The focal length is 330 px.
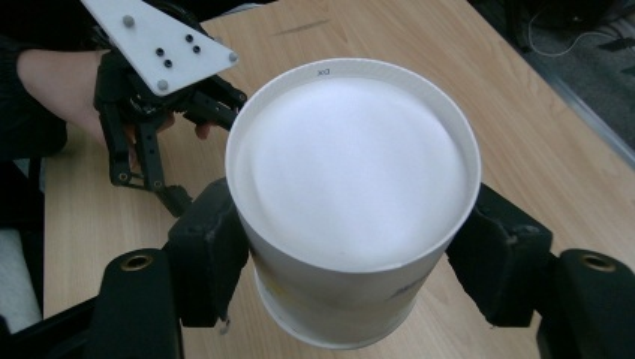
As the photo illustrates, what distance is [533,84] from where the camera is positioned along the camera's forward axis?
401 mm

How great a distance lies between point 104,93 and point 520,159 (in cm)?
39.2

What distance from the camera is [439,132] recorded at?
0.082 meters

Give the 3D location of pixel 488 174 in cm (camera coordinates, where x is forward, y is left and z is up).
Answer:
(34.7, -18.4, 0.5)

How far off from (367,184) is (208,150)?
0.331 metres

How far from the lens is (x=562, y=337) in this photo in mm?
63

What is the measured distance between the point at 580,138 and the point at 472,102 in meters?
0.121

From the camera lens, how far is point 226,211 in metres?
0.077

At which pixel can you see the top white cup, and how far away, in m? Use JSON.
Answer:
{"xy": [352, 202], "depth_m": 0.075}

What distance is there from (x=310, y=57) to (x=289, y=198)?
0.397 metres

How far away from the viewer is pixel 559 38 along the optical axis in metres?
1.374

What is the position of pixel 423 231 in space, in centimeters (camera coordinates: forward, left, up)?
(7.1, -2.3, -1.1)

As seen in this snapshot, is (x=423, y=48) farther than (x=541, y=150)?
Yes

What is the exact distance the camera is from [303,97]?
3.49 inches

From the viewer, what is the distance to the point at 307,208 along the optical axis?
7.4cm

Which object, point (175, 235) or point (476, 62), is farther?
point (476, 62)

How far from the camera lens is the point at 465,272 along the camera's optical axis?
0.085 meters

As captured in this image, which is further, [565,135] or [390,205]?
[565,135]
